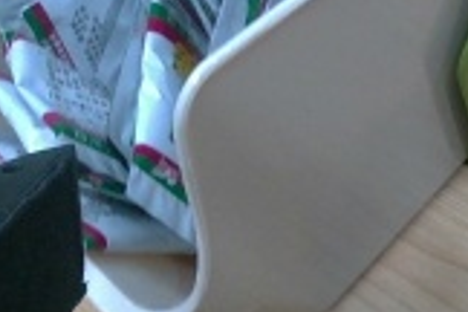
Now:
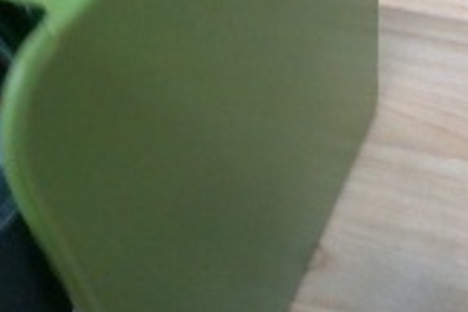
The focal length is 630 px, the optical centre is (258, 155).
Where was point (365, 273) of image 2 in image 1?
out of view
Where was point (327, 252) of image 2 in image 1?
out of view
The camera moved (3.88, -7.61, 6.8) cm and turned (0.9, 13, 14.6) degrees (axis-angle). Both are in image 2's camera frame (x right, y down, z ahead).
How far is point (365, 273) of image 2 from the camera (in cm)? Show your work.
Match in image 1: out of view, so can't triangulate
Depth by eye: about 18.9 cm
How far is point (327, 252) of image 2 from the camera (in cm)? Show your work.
Match in image 1: out of view, so can't triangulate
Depth by eye: about 19.5 cm
